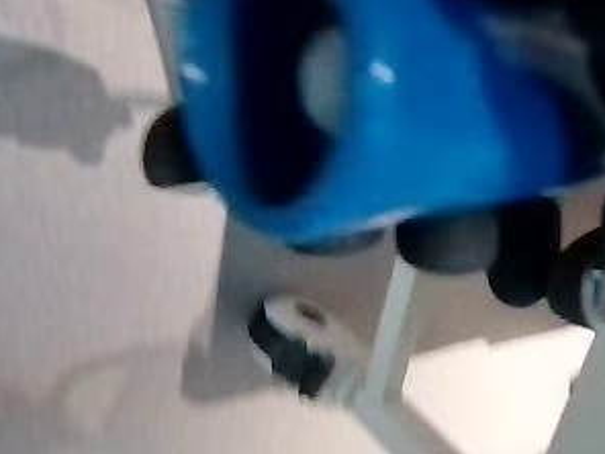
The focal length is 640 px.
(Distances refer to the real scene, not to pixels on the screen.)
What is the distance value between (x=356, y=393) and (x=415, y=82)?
0.587m

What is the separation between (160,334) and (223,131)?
1.850 feet

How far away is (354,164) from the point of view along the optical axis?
7.5cm

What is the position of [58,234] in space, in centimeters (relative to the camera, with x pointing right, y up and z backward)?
(-19.0, -0.9, -55.0)

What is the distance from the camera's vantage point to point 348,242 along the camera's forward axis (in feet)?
0.355

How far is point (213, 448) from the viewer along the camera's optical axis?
71.2 centimetres

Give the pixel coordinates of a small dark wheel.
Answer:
(293,344)

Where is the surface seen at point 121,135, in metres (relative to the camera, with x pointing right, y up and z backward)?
(-0.136, 0.067, -0.541)

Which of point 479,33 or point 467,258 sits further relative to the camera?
point 467,258

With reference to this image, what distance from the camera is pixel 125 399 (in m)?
0.636

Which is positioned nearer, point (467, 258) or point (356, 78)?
point (356, 78)

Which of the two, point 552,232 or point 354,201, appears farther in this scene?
point 552,232

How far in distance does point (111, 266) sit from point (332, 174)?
1.736ft

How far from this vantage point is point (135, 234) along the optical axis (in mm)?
576

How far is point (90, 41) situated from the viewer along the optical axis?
0.508m

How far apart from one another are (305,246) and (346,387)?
0.546 metres

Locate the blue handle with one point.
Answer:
(344, 80)

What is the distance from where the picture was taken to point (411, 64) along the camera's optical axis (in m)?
0.071

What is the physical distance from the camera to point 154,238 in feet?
1.917
